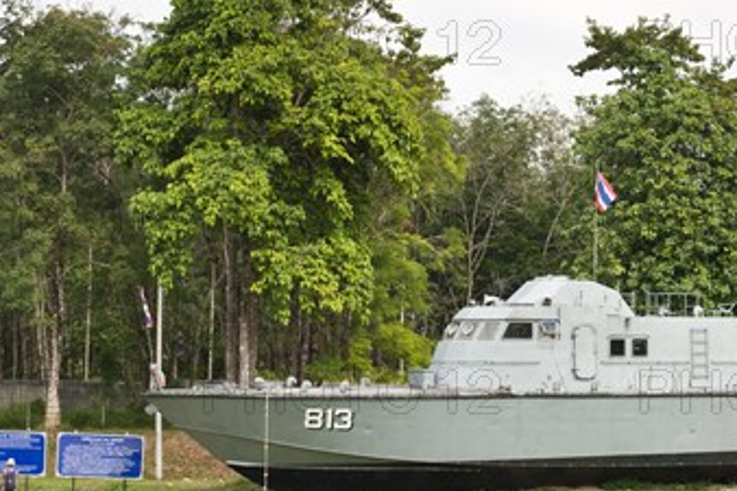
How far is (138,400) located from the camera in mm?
53376

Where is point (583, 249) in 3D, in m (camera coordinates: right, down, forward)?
(7.32, 0.15, 50.80)

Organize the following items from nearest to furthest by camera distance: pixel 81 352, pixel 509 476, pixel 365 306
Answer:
pixel 509 476 → pixel 365 306 → pixel 81 352

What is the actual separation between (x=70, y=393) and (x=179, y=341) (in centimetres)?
463

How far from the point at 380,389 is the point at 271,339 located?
21613 mm

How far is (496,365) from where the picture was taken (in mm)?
33440

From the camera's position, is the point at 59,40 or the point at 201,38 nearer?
the point at 201,38

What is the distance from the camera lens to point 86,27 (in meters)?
46.3

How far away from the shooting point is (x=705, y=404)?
34.5 metres

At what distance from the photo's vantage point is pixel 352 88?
125 ft

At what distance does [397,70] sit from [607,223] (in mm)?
8731

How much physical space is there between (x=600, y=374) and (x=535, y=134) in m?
32.2

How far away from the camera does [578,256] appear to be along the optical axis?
48.8 meters

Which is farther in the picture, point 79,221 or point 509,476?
point 79,221

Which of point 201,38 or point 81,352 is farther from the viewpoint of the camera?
point 81,352

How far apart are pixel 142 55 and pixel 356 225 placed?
1009 centimetres

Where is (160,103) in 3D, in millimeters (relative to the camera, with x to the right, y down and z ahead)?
(-6160, -4193, 44628)

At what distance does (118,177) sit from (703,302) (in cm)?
1932

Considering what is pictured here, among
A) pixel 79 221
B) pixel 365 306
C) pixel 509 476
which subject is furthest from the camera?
pixel 79 221

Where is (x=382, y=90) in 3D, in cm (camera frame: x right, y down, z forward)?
(37, -403, 3907)

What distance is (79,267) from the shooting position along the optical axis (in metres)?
48.1

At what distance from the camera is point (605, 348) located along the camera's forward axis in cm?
3412

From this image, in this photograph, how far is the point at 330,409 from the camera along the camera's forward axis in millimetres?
31681
